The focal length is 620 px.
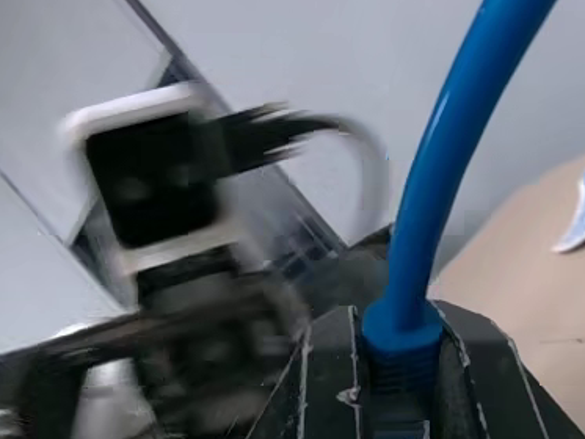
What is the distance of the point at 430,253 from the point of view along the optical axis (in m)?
0.075

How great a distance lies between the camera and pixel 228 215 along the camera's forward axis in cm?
21.5

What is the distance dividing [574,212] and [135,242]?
540 mm

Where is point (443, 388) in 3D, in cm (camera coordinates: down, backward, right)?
(2.2, -7.7, 1.9)

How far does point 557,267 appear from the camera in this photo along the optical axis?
53.6 cm

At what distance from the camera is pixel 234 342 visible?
18.5 cm

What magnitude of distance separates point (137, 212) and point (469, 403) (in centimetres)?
15.9

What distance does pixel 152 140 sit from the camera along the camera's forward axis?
20.3 centimetres

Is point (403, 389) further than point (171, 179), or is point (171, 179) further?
point (171, 179)

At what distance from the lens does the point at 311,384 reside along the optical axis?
0.070 metres

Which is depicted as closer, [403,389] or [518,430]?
[518,430]

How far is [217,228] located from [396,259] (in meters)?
0.141

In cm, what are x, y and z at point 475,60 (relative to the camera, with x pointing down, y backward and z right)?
(-1.6, -6.3, 1.9)

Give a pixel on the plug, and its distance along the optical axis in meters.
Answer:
(397, 435), 0.086 meters

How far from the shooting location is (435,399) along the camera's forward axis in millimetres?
80

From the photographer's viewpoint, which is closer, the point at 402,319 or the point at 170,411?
the point at 402,319

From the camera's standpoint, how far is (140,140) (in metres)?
0.203
